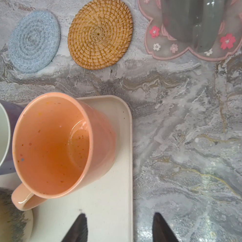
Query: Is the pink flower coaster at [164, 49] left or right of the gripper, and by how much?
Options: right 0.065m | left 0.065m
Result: right 0.065m
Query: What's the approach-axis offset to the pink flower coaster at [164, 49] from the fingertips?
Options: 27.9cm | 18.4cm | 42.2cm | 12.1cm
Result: 18.4cm
